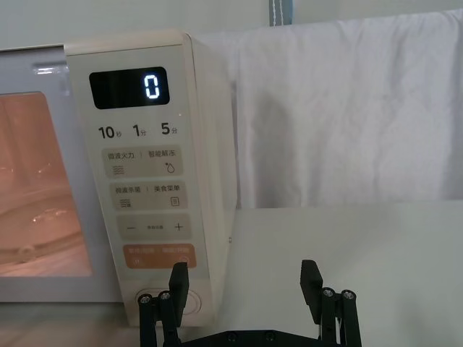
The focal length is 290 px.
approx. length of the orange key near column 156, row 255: 5.8 centimetres.
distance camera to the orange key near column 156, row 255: 22.8 centimetres.
